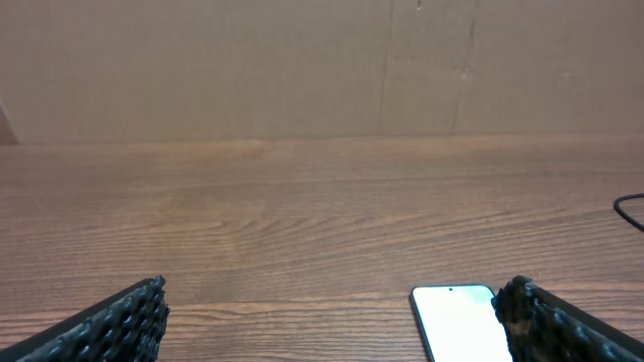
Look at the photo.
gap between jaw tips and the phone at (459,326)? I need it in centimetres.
22.3 centimetres.
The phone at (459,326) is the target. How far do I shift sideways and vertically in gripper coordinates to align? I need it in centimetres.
Right by 11.3 centimetres and down by 15.3 centimetres.
